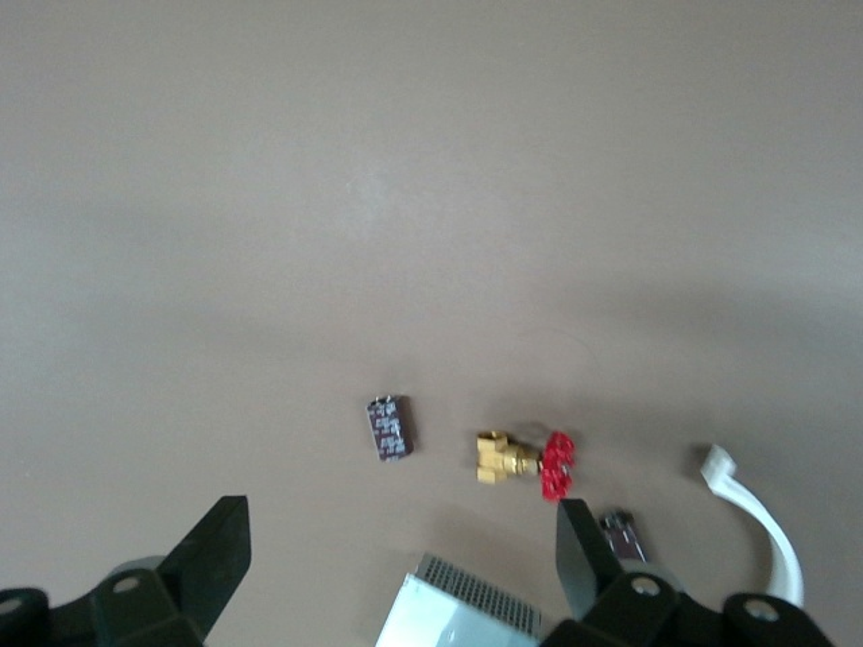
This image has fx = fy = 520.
Query: what's the forward distance to the red valve from the fingertips along the gripper's pointing direction
(in inches)
Result: around 8.1 inches
Query: gripper has to go left to reach the red valve? Reply YES or NO.
Result: NO
